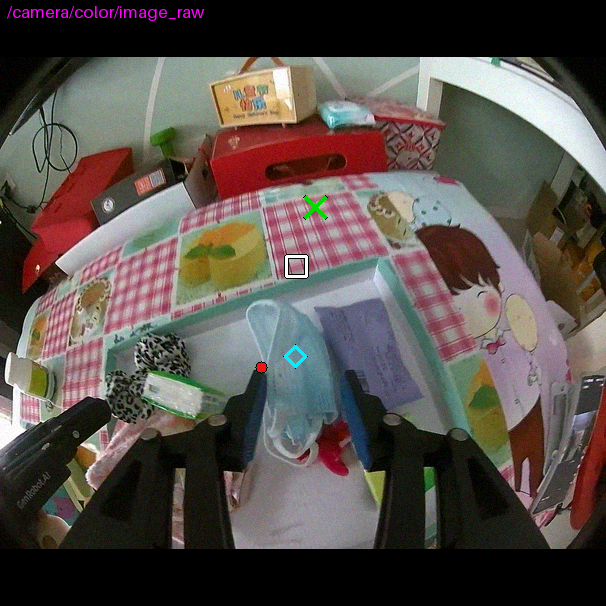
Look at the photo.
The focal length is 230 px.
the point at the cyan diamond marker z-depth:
5.3 inches.
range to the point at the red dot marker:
7.4 inches.
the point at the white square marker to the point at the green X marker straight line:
3.8 inches.
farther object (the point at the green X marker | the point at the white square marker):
The point at the green X marker.
